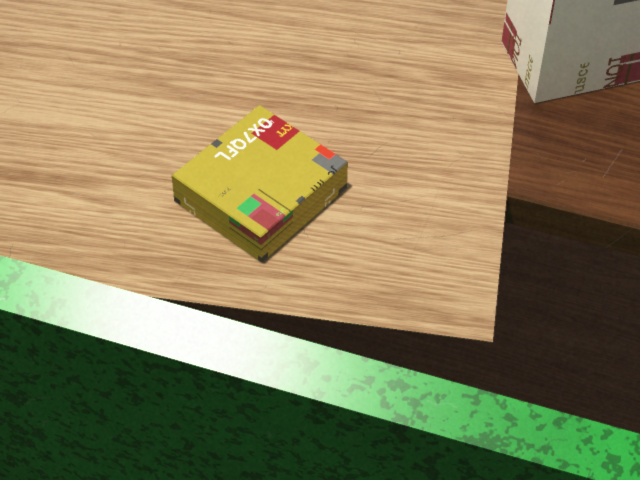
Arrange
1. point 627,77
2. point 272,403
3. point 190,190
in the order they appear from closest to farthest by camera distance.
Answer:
1. point 272,403
2. point 190,190
3. point 627,77

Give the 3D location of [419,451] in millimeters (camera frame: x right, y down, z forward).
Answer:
(31, 66, 440)

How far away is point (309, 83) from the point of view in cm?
95.3

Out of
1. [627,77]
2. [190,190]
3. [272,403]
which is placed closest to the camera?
[272,403]

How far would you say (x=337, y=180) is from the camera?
87.8 cm

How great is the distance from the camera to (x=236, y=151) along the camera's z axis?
0.879 m

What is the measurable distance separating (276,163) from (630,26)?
24.8 centimetres

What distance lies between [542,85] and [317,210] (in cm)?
17.9

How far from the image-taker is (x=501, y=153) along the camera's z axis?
915 mm

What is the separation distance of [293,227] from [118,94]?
0.170 metres

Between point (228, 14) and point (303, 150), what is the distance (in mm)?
165

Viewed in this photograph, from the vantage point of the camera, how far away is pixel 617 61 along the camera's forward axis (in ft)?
3.065

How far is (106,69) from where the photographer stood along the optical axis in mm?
960

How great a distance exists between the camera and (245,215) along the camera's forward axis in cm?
84.6

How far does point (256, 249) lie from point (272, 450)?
0.386 m

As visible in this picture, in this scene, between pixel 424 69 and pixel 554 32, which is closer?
pixel 554 32

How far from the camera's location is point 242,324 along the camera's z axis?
45.4 centimetres

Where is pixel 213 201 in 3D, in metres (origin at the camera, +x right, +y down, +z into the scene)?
(-0.064, -0.023, 0.853)

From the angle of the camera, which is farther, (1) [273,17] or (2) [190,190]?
(1) [273,17]

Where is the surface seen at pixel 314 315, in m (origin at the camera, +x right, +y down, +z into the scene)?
(-0.003, 0.045, 0.833)

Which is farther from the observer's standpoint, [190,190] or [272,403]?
[190,190]

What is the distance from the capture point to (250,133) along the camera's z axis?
88.8 cm

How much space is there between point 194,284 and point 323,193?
99mm
